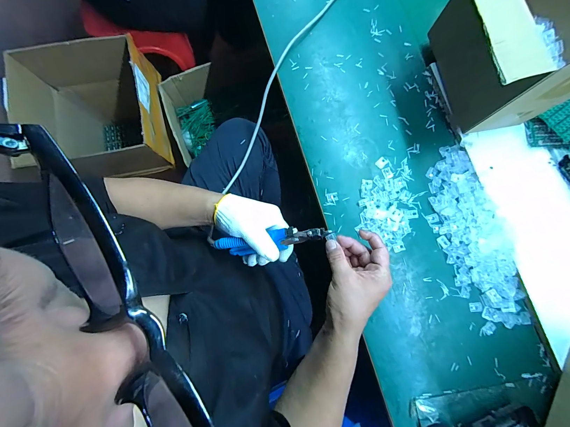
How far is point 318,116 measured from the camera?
51.8cm

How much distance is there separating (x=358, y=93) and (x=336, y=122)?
0.08 meters

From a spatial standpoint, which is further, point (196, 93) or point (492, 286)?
point (196, 93)

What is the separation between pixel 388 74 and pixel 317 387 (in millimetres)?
579

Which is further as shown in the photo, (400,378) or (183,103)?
(183,103)

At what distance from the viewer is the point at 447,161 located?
1.636 ft

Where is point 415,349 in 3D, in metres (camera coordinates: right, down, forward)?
(0.229, 0.240, 0.456)

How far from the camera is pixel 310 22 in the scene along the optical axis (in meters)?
0.54

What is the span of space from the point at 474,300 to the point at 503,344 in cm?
8.7

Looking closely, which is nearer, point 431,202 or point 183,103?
point 431,202

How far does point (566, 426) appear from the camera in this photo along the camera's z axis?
0.40 m

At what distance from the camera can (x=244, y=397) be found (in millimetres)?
271

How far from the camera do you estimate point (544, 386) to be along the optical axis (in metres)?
0.45

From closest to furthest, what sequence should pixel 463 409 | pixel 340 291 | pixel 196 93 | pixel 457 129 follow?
1. pixel 340 291
2. pixel 463 409
3. pixel 457 129
4. pixel 196 93

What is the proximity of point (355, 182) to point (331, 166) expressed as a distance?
55 millimetres

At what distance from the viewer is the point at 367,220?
483mm

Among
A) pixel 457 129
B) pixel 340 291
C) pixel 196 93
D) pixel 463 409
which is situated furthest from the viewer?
pixel 196 93

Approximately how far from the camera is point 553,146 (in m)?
0.49

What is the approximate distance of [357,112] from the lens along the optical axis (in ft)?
1.71

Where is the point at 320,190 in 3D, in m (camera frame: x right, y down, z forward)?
(0.068, -0.043, 0.495)

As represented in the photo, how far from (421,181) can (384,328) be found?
28.3 centimetres

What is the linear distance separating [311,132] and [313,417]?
46.9 centimetres

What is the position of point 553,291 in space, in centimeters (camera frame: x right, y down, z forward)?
(49.5, 14.4, 47.9)
